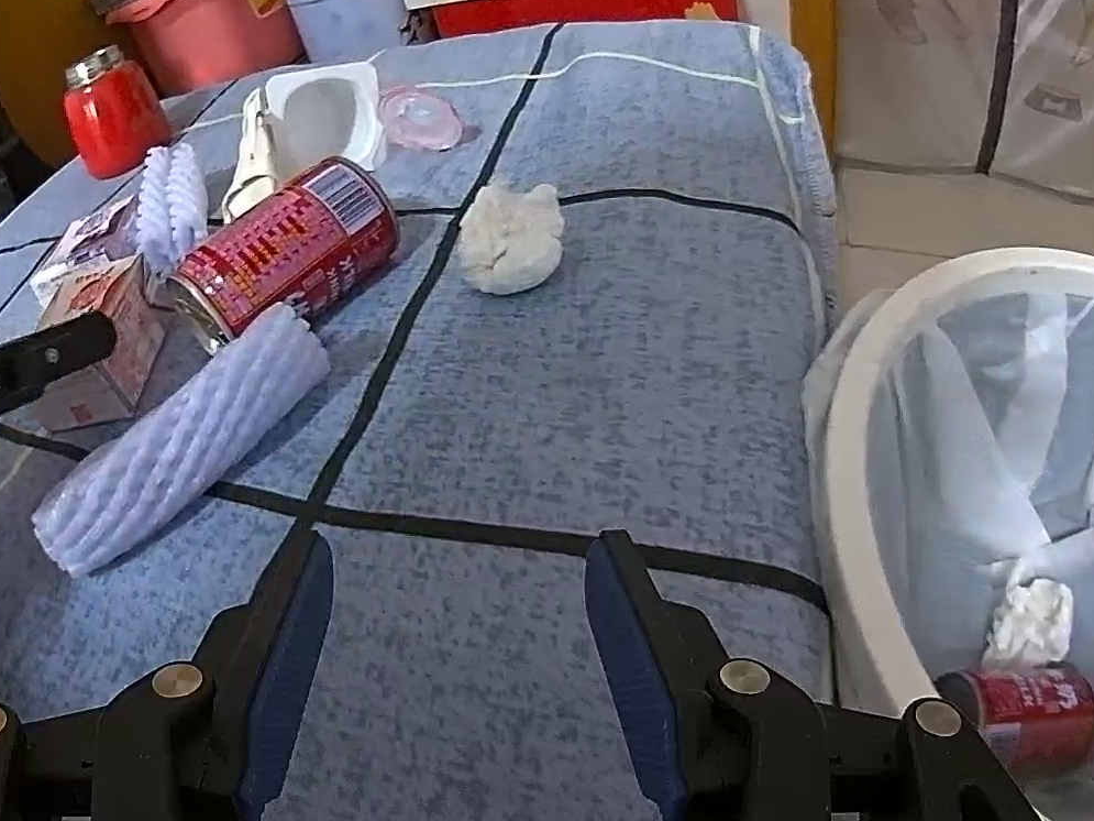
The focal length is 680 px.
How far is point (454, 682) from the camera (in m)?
0.147
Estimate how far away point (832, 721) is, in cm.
6.9
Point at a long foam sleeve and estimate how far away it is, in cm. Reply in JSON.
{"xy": [125, 493], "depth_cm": 19.1}
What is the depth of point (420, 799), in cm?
12.9
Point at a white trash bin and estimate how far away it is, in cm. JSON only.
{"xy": [1029, 413], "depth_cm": 22.3}
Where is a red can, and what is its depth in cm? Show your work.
Location: (308, 244)
Edges: (252, 208), (323, 312)
Apparent span = √((323 − 252)² + (312 − 208)²) = 126 px
Actual span ≈ 4.9 cm
Distance = focal length × actual span / apparent span = 680 × 4.9 / 126 = 26.4 cm
